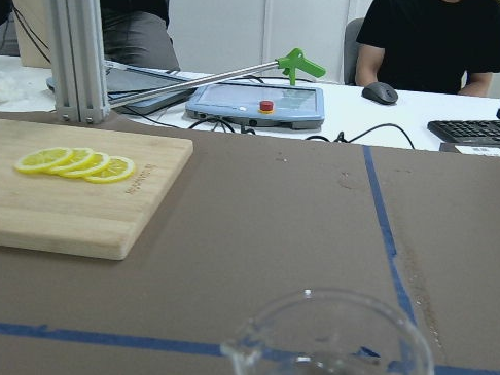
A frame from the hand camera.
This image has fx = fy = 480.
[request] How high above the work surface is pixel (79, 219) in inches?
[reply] about 0.7 inches
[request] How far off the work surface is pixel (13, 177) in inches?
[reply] about 0.6 inches
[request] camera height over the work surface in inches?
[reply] about 10.3 inches
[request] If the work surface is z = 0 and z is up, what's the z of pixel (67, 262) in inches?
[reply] about 0.0 inches
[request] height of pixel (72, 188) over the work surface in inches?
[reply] about 0.7 inches
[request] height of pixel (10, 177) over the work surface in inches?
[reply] about 0.6 inches
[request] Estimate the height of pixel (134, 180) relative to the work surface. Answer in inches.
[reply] about 0.6 inches
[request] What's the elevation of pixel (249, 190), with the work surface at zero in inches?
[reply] about 0.0 inches
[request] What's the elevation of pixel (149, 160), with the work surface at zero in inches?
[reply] about 0.6 inches
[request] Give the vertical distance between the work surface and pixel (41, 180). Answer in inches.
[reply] about 0.6 inches
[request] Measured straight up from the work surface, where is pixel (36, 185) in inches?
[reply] about 0.7 inches
